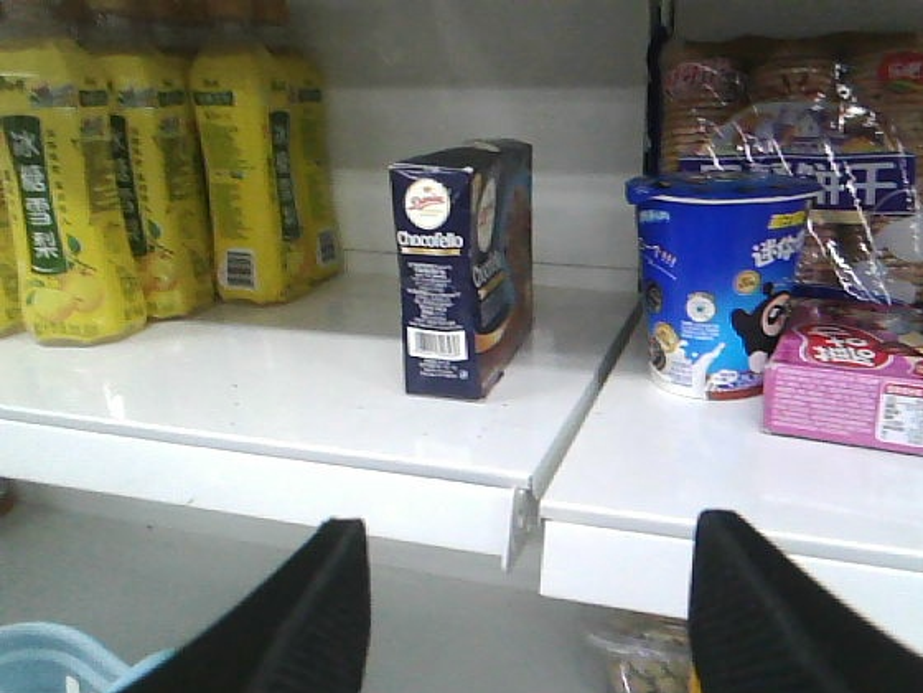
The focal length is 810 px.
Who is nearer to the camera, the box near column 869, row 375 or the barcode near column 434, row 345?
the box
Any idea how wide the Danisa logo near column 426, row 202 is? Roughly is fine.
2 cm
